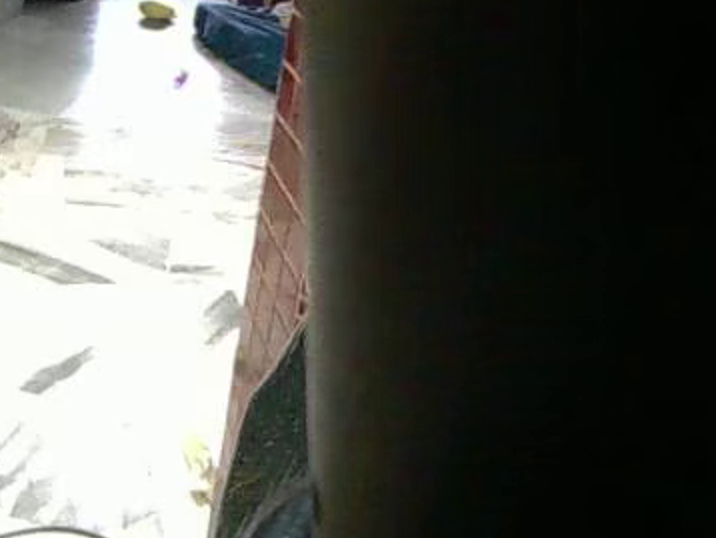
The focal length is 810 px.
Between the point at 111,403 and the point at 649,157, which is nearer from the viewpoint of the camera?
the point at 649,157

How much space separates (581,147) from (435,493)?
3.6cm

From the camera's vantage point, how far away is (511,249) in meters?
0.070

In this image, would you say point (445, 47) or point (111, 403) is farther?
point (111, 403)

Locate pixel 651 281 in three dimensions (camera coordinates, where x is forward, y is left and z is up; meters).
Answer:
(0.067, -0.024, -0.001)

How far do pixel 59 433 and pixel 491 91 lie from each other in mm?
1260

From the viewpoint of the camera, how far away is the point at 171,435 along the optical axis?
125.7cm

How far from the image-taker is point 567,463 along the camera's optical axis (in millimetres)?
75

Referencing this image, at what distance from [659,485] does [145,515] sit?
3.713 feet

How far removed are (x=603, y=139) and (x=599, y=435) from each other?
2.7 centimetres

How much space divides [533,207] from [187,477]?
119.0 centimetres

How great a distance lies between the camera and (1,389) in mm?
1275

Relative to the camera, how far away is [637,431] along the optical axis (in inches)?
2.89

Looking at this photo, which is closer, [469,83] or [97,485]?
[469,83]

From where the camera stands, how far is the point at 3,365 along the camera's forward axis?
1.324 meters

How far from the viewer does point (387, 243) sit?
7.3cm

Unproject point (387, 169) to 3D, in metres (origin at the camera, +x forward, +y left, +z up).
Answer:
(0.070, -0.003, 0.009)

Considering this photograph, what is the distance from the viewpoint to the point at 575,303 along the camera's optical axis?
2.74 inches

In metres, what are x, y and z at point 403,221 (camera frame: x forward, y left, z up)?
(0.071, -0.004, 0.004)

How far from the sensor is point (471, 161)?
0.068 meters
